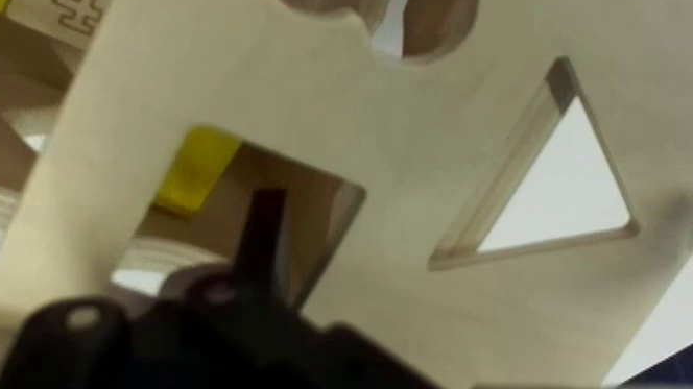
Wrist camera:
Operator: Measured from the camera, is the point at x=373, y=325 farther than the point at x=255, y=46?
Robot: Yes
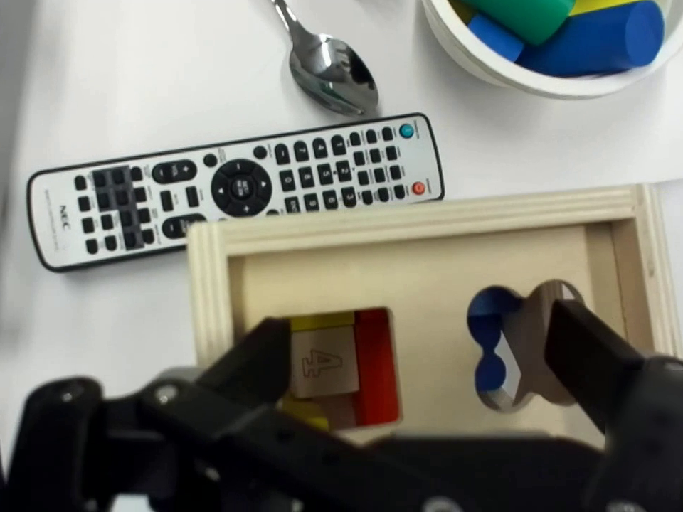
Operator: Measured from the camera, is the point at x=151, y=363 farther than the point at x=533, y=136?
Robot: No
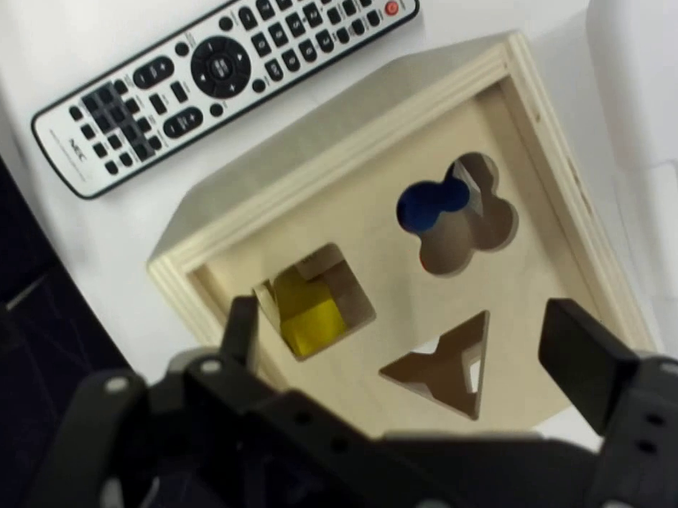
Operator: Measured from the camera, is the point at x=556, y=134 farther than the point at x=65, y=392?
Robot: No
